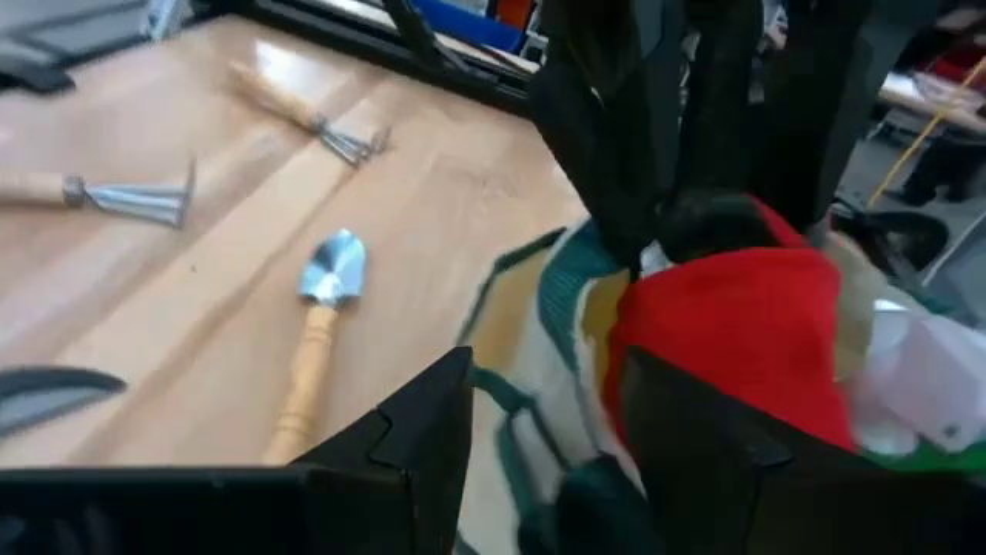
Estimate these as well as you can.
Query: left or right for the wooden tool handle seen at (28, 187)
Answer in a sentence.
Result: In the photo, the wooden tool handle seen at (28, 187) is found to the left of the gripper.
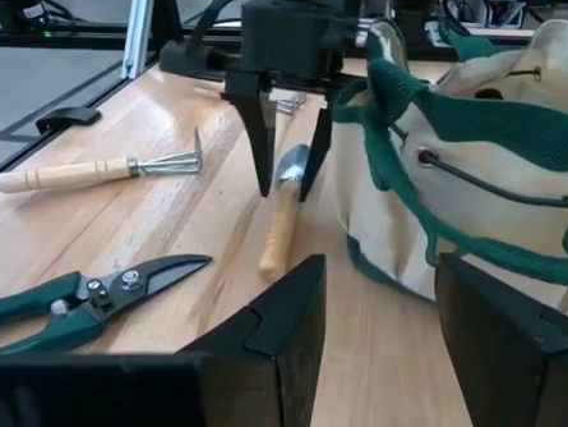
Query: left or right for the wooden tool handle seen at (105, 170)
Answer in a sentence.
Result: In the photo, the wooden tool handle seen at (105, 170) is found to the left of the gripper.
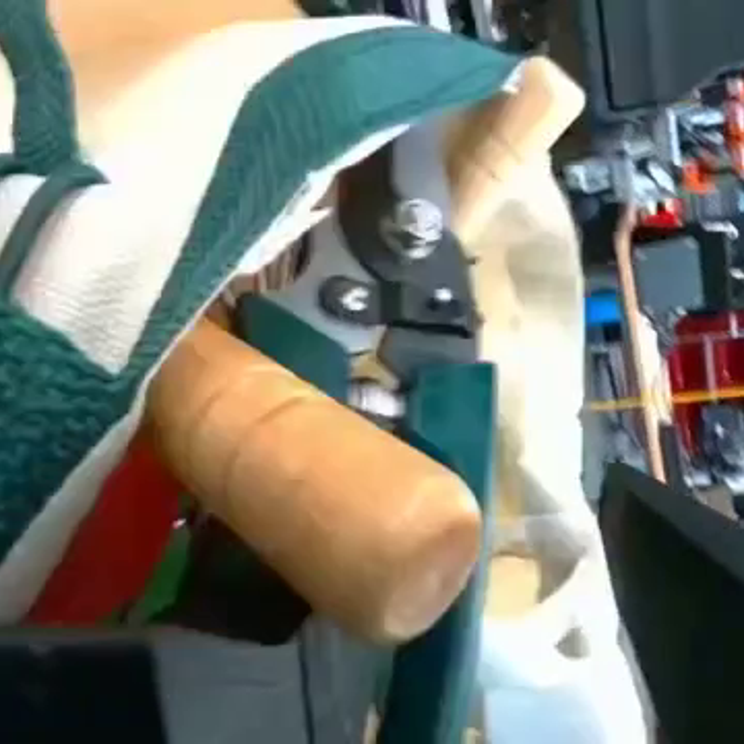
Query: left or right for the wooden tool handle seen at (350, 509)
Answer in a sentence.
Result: In the photo, the wooden tool handle seen at (350, 509) is found to the left of the gripper.
